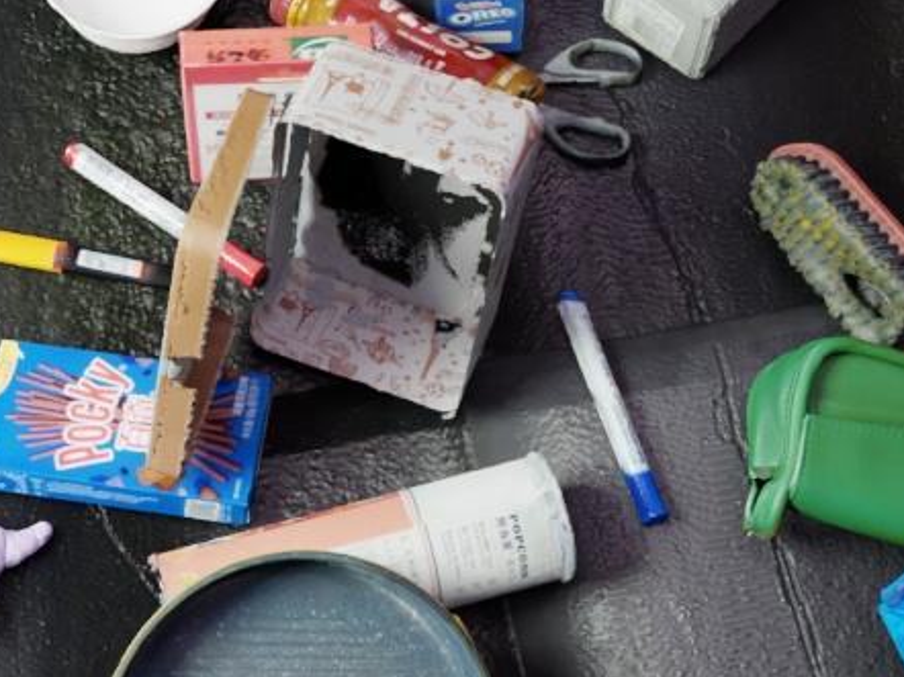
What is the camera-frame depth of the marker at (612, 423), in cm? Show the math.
Opposite edges: (565, 291), (656, 523)
Actual size across the view ≈ 14.1 cm
Apparent size = √((656 − 565)² + (523 − 291)²) = 249 px
Focal length ≈ 1880 px
Depth = focal length × actual size / apparent size = 1880 × 14.1 / 249 = 106.5 cm
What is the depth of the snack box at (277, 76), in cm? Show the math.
Opposite edges: (177, 47), (374, 47)
Actual size across the view ≈ 11.5 cm
Apparent size = 374 − 177 = 197 px
Depth = focal length × actual size / apparent size = 1880 × 11.5 / 197 = 109.7 cm
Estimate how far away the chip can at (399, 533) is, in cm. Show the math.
Opposite edges: (165, 600), (563, 495)
Actual size across the view ≈ 21.7 cm
Apparent size = √((563 − 165)² + (600 − 495)²) = 412 px
Depth = focal length × actual size / apparent size = 1880 × 21.7 / 412 = 99.0 cm
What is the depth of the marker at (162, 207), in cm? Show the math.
Opposite edges: (65, 147), (263, 281)
Actual size across the view ≈ 14.2 cm
Apparent size = √((263 − 65)² + (281 − 147)²) = 239 px
Depth = focal length × actual size / apparent size = 1880 × 14.2 / 239 = 111.7 cm
